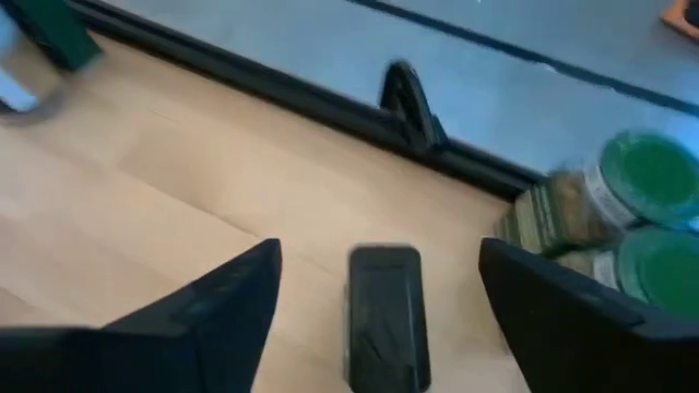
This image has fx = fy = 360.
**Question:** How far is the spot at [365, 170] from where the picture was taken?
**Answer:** 25.9 centimetres, roughly.

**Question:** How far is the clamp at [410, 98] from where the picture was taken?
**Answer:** 25.4 centimetres, roughly.

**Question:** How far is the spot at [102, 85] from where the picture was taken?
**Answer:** 28.1 centimetres, roughly.

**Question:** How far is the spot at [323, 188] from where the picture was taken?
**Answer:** 25.1 centimetres, roughly.

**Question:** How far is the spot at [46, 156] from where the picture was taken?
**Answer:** 25.2 centimetres, roughly.

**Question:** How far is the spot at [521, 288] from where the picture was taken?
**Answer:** 8.6 centimetres, roughly.

